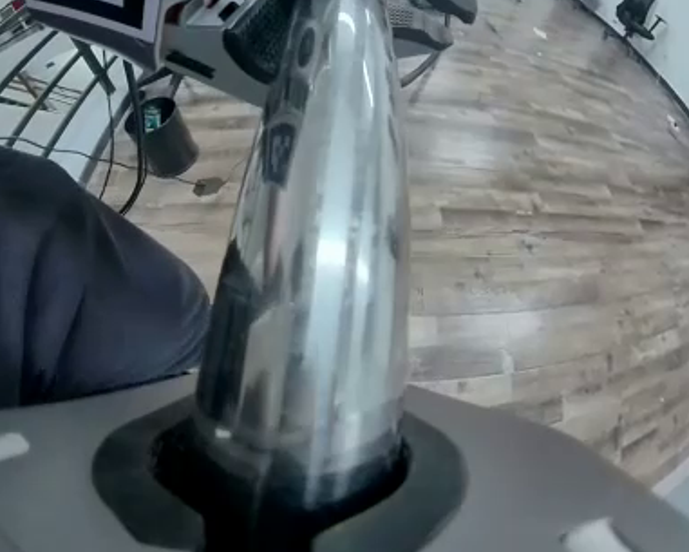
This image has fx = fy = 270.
lens-to-point (243, 140) distance (cm):
101.6
lens-to-point (422, 335) distance (cm):
85.2
lens-to-point (122, 181) distance (cm):
89.6
lens-to-point (210, 127) distance (cm):
102.6
